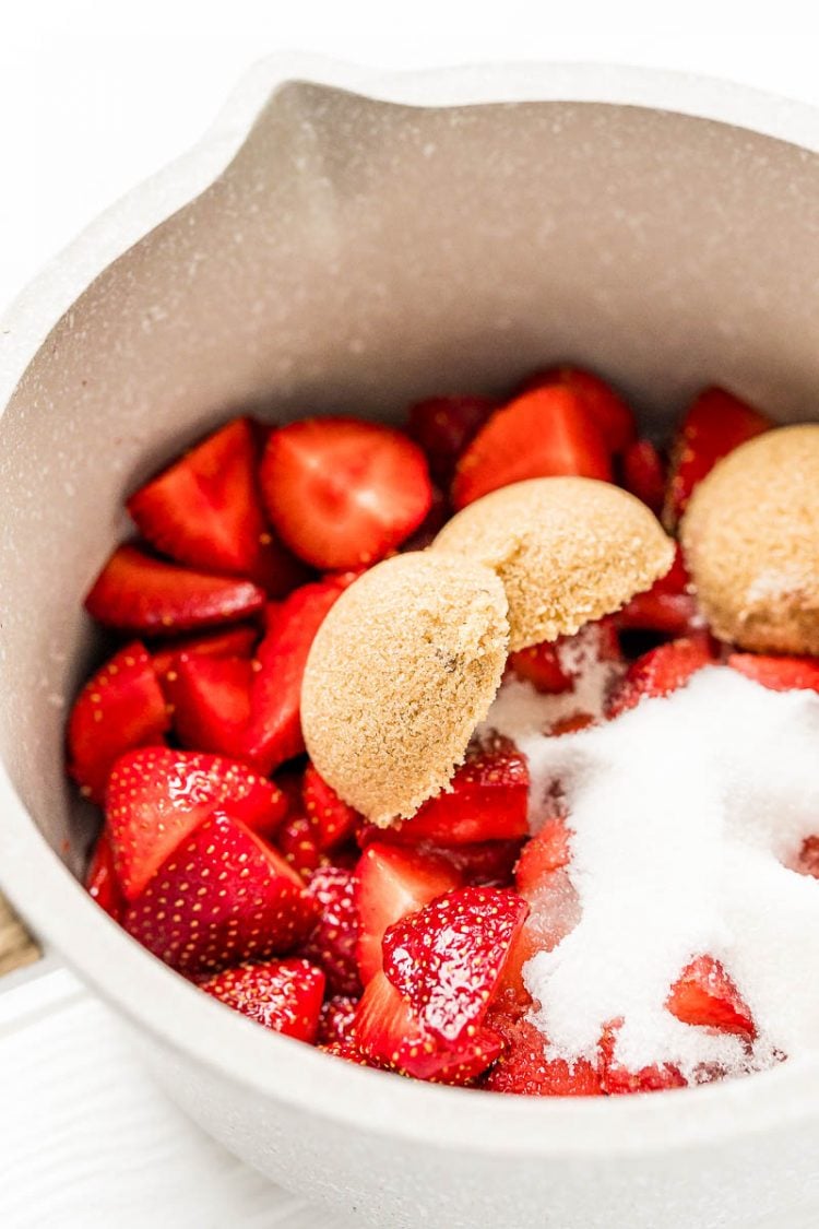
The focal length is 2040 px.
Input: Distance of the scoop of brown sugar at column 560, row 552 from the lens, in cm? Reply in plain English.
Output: The scoop of brown sugar at column 560, row 552 appears at a camera distance of 36.4 cm.
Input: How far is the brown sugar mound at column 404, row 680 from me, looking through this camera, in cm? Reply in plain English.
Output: The estimated depth of the brown sugar mound at column 404, row 680 from the camera is 34.6 cm.
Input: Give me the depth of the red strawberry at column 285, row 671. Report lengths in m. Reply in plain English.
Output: The camera sees the red strawberry at column 285, row 671 at a depth of 0.377 m.
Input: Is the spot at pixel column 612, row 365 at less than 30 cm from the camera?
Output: No
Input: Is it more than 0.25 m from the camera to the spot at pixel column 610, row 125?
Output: Yes
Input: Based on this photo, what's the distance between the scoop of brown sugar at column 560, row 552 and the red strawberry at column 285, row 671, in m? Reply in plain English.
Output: The distance from the scoop of brown sugar at column 560, row 552 to the red strawberry at column 285, row 671 is 0.056 m.
